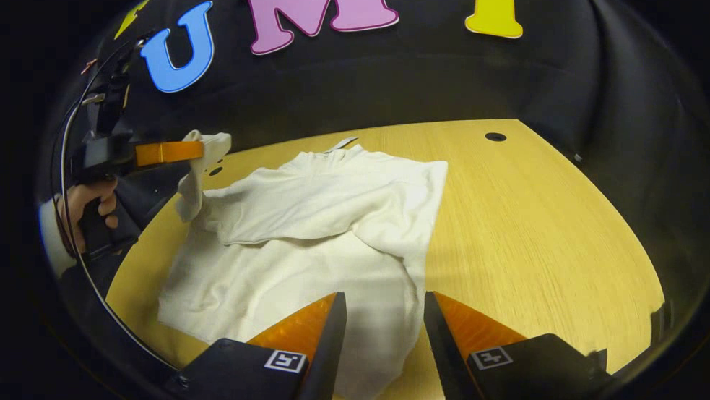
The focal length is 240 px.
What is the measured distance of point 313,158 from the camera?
1.795ft

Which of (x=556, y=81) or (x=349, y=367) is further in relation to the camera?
(x=556, y=81)

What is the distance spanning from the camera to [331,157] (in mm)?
532

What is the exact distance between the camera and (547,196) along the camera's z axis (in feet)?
0.937

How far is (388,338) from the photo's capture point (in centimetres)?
19.2

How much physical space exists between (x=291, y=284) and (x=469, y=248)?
23.7 centimetres

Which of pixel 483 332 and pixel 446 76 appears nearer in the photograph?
pixel 483 332

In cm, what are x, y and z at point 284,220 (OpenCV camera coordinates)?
(-11.0, 3.5, 34.7)

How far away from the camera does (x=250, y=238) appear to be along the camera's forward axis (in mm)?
356

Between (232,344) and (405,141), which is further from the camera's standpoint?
(405,141)

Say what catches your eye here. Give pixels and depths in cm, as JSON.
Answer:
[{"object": "wooden tabletop", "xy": [539, 234], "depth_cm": 23.8}]

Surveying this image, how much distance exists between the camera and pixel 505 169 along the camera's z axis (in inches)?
14.67

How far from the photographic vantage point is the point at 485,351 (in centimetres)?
6.2

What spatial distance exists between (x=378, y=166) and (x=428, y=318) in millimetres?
368

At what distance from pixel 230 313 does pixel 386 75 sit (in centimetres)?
65.5

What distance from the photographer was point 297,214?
1.118ft

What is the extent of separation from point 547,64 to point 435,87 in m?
0.375

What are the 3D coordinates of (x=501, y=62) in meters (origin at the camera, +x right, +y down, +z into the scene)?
(0.382, -0.426, 0.423)
